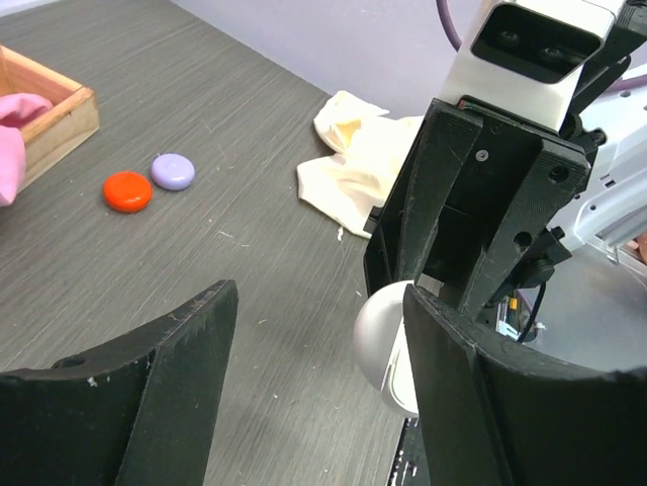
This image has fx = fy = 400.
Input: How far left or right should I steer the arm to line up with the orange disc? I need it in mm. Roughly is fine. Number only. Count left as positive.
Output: 209
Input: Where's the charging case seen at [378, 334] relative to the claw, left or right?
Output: right
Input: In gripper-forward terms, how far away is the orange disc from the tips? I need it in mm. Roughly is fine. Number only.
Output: 230
